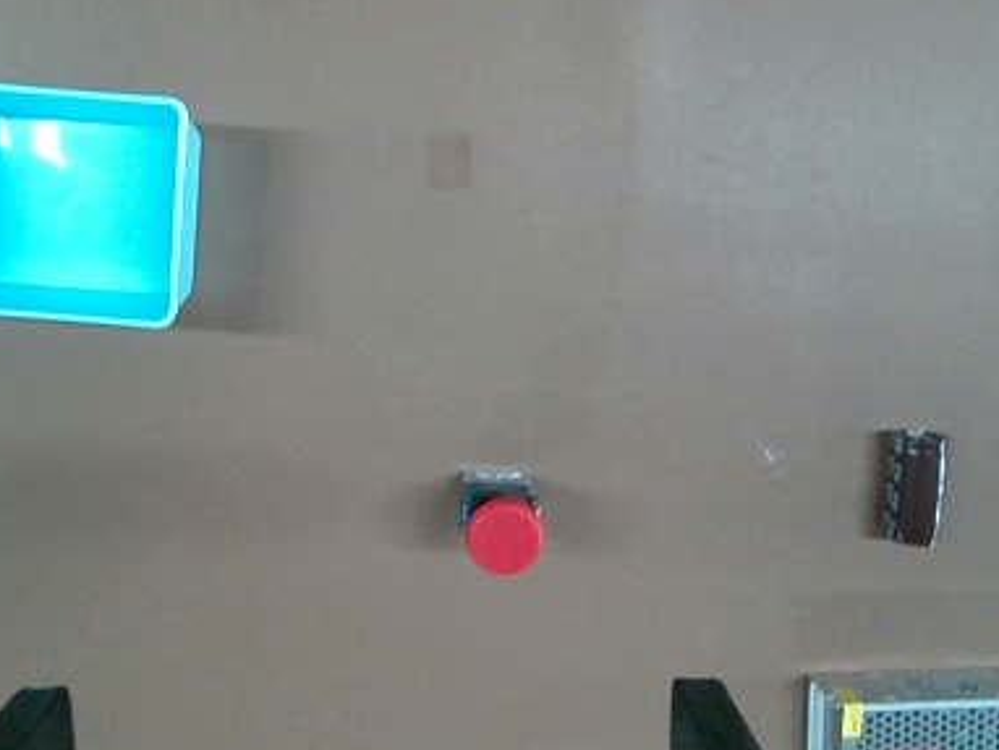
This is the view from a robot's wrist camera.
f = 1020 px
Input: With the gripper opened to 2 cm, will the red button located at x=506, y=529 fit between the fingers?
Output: no
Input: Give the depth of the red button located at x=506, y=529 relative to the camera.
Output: 50.2 cm
